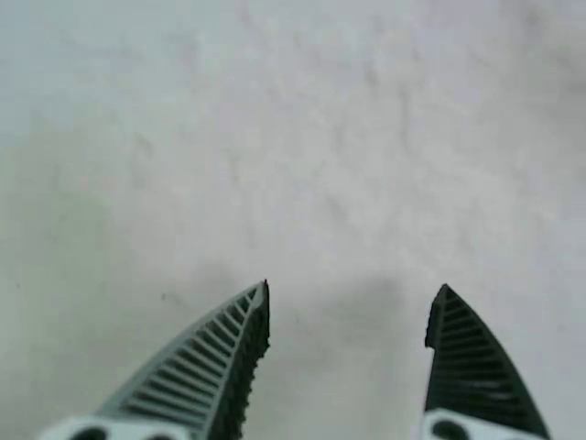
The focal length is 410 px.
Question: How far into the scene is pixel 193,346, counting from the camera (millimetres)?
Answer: 97 millimetres

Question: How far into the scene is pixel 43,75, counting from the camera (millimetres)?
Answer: 169 millimetres

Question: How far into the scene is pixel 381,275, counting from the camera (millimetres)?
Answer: 138 millimetres

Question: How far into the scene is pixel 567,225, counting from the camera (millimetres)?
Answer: 133 millimetres

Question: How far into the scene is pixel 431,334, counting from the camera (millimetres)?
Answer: 104 millimetres

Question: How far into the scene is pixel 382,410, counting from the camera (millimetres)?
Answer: 131 millimetres

